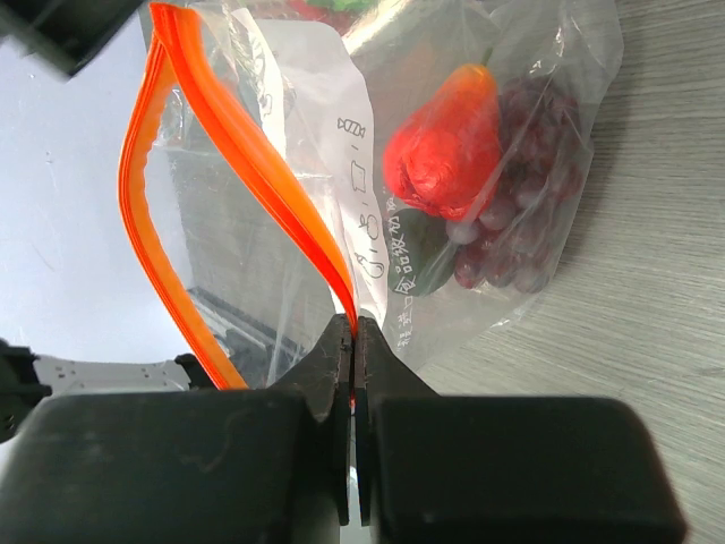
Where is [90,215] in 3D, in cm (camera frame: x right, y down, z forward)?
(-48.7, -9.9, 78.1)

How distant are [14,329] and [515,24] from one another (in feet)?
2.893

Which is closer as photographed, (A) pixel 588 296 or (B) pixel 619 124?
(B) pixel 619 124

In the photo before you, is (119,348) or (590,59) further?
(119,348)

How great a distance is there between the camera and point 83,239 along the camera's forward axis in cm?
78.4

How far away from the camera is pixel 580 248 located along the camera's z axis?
0.941 feet

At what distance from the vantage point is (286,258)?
1.897 ft

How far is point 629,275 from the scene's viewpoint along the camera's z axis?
0.883 feet

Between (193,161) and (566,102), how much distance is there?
62.0 centimetres

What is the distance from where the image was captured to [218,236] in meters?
0.725

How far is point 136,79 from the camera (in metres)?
0.773

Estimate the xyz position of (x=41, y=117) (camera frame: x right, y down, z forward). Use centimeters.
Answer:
(-51.6, -24.6, 70.1)

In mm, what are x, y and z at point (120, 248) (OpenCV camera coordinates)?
(-458, -43, 828)

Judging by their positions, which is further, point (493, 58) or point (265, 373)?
point (265, 373)

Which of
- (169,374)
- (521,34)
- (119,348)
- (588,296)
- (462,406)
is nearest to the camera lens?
(462,406)

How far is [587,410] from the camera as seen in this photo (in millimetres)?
35

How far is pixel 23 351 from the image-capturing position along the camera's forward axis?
1.499 feet

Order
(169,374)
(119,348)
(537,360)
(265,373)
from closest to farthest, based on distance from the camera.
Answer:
(537,360), (169,374), (265,373), (119,348)

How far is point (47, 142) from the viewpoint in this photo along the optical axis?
71.3 cm

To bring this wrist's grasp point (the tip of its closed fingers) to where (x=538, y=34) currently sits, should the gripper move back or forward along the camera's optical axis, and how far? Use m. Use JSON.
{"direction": "forward", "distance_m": 0.092}

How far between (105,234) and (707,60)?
871mm

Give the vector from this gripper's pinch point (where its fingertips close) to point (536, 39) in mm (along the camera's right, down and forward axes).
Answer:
(97, -146, 92)

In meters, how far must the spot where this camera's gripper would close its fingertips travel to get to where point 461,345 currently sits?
0.243

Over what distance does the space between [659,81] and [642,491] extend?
269 mm

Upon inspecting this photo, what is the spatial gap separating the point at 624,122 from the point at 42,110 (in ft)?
2.687

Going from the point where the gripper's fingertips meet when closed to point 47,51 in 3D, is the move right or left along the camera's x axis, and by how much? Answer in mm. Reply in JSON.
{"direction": "left", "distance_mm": 146}

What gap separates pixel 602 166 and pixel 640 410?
0.160 metres
